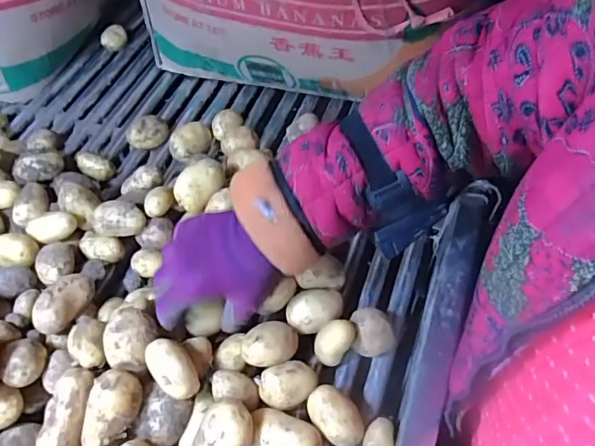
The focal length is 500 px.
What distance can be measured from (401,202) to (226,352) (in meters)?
0.209

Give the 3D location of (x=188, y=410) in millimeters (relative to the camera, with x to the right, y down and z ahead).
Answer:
(-93, 161, 430)

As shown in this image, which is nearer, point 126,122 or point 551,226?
point 551,226

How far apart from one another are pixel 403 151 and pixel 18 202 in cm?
40.7

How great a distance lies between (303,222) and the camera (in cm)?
39.4

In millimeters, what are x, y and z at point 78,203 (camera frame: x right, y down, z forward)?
(-229, -20, 525)

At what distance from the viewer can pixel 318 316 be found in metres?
0.471

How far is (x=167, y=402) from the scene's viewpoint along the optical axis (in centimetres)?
42.3

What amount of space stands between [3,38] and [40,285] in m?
0.356

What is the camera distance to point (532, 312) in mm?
249

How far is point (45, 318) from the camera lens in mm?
444

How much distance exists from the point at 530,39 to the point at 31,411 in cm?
48.9

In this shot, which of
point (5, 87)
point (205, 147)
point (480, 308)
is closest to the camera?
point (480, 308)

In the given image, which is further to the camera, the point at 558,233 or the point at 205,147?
the point at 205,147

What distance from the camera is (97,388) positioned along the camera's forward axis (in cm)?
40.2

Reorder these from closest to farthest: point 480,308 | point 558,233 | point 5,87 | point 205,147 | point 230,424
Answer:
1. point 558,233
2. point 480,308
3. point 230,424
4. point 205,147
5. point 5,87

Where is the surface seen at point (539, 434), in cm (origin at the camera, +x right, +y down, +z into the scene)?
(12.3, 10.8, 25.5)

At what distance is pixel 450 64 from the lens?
0.353 m

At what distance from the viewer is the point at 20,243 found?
0.496 m

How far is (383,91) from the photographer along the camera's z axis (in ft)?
1.251

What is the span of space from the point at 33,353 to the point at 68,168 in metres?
0.242

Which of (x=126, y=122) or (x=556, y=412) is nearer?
(x=556, y=412)

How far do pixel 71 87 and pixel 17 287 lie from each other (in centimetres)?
37.0
